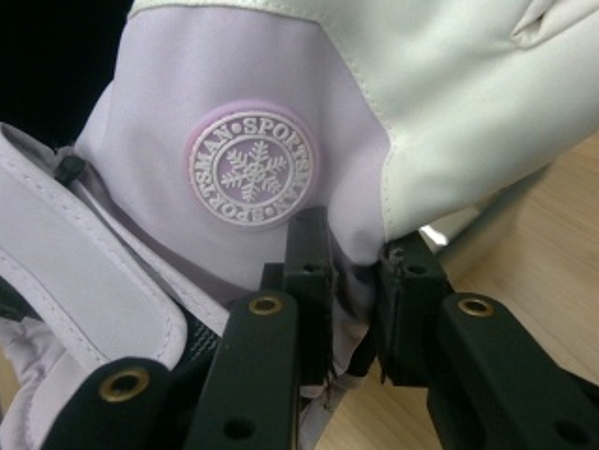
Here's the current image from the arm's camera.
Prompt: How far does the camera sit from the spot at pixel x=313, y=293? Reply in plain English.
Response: The spot at pixel x=313, y=293 lies at roughly 3.0 inches from the camera.

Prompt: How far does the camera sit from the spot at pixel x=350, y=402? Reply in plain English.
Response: The spot at pixel x=350, y=402 lies at roughly 10.2 inches from the camera.

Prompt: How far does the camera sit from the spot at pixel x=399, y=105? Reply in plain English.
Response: The spot at pixel x=399, y=105 lies at roughly 3.5 inches from the camera.

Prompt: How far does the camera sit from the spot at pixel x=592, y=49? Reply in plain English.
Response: The spot at pixel x=592, y=49 lies at roughly 2.8 inches from the camera.

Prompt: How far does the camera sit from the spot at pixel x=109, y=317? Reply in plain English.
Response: The spot at pixel x=109, y=317 lies at roughly 4.0 inches from the camera.

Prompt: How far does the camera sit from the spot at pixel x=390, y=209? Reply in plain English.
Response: The spot at pixel x=390, y=209 lies at roughly 3.6 inches from the camera.

